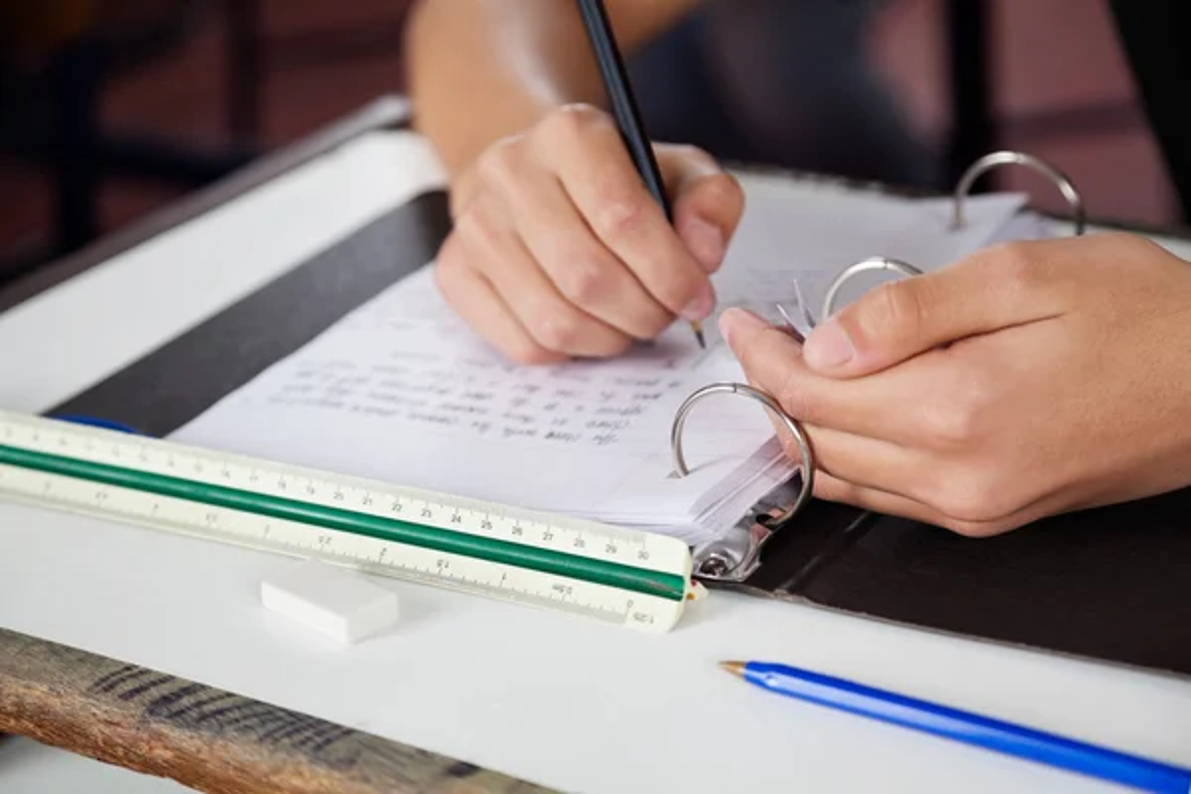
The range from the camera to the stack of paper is 0.909 meters.
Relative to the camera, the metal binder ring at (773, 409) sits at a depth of 0.839 meters.
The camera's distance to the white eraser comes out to 0.802 meters.
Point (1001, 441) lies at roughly 0.803 meters from the camera.
